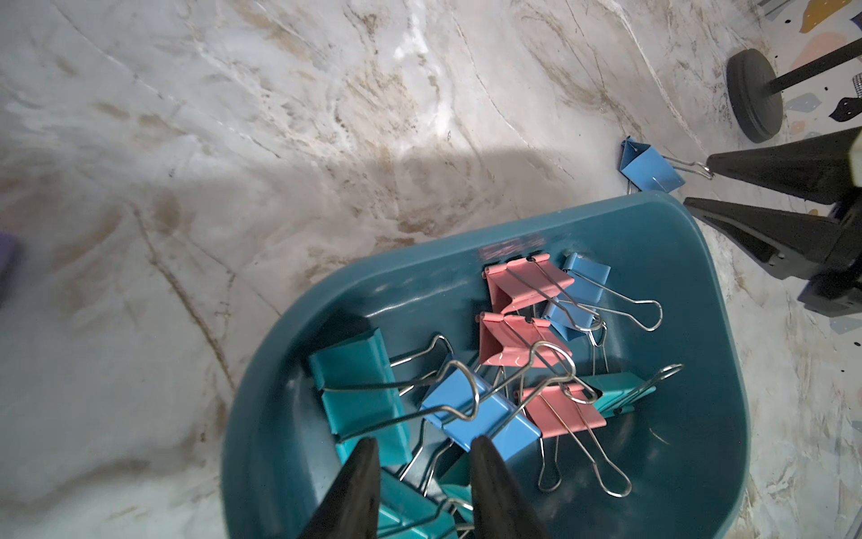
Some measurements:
> Left or right: which way must the jaws travel to line up with the box @ x=629, y=242? Tell me briefly.
Right, I think.
> What is the projected distance from the fingertips to the box @ x=629, y=242 along the approach direction? [cm] Tell me briefly.
I'd say 11.2 centimeters.
> up/down in my cam frame to face the box @ x=629, y=242
Tell me briefly.
Needs to go up.
